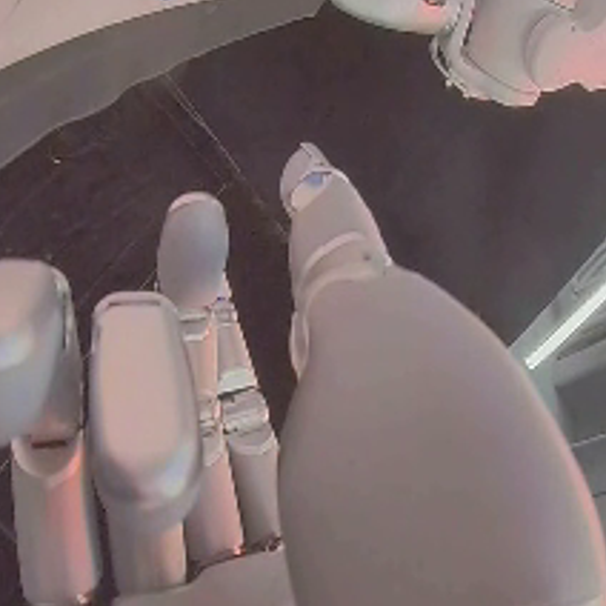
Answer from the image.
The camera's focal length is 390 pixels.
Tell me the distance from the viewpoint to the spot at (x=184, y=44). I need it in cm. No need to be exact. I'd say 38 cm.
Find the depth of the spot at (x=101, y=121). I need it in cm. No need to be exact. The spot at (x=101, y=121) sits about 70 cm away.
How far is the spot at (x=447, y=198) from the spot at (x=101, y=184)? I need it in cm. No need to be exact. Looks like 88 cm.
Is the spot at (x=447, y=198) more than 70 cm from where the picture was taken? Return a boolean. True
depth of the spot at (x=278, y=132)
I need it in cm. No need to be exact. Close to 93 cm.
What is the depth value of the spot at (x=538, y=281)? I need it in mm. Its depth is about 1158 mm.
